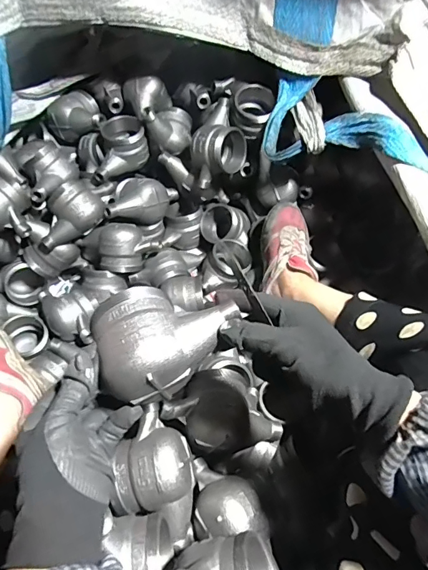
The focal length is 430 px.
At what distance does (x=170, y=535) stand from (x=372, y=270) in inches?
22.37

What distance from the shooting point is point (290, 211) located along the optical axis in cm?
75.6

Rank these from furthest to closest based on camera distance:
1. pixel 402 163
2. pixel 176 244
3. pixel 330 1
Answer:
pixel 176 244, pixel 330 1, pixel 402 163

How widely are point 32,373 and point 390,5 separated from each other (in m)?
0.76

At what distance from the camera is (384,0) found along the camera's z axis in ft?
2.05

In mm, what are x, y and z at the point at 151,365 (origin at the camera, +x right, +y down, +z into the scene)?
(-49, 63, 338)

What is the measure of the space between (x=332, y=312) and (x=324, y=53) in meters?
0.42

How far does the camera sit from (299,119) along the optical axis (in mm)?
698

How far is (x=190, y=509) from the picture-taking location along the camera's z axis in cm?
47.5

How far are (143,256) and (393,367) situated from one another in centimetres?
52.9

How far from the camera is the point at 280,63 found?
72.1 centimetres

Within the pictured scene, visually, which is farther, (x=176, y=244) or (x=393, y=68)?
(x=176, y=244)

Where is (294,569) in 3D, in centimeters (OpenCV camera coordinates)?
(8.5, 30.0, 45.2)

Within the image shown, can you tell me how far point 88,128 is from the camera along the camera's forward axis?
32.13 inches

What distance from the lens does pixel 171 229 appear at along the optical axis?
2.824 feet

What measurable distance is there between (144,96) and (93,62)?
179 mm

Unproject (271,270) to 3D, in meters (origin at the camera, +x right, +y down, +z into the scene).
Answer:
(0.093, -0.023, 0.695)

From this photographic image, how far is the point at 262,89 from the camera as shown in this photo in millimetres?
767

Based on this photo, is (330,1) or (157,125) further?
(157,125)

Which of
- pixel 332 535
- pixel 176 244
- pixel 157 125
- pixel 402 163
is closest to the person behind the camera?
pixel 332 535

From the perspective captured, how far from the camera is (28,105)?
812 millimetres

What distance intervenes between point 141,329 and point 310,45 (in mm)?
577

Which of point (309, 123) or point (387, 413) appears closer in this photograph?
point (387, 413)
